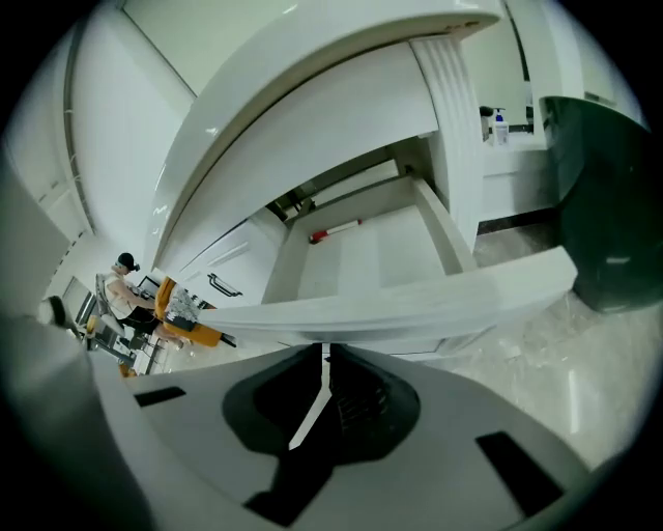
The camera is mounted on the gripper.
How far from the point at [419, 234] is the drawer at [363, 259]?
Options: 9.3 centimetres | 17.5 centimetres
9.3 centimetres
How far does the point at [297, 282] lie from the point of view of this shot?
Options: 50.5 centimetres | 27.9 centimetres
27.9 centimetres
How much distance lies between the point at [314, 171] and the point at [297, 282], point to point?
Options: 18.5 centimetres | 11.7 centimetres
18.5 centimetres
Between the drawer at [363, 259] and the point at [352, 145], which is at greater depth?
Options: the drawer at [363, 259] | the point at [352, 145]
the drawer at [363, 259]
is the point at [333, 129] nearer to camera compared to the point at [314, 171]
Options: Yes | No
Yes
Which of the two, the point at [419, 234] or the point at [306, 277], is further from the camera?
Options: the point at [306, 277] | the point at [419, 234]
the point at [306, 277]
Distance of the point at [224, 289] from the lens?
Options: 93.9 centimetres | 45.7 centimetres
45.7 centimetres
